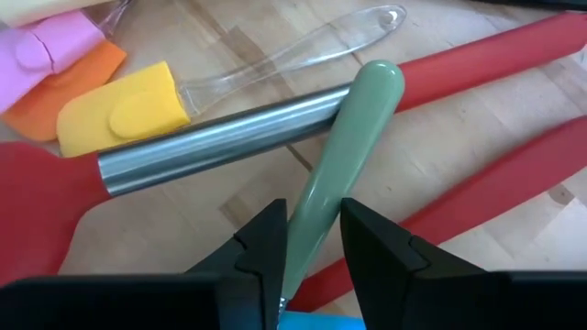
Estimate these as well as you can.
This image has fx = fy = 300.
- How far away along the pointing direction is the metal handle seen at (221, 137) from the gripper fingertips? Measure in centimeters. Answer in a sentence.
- Measured along the approach axis, the fingertips are short of the metal handle seen at (221, 137) by 1.7 cm.
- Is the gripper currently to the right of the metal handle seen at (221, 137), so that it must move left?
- yes
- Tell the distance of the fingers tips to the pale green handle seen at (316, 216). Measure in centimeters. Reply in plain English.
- Straight-line range from the fingertips to the pale green handle seen at (316, 216): 0.2 cm.
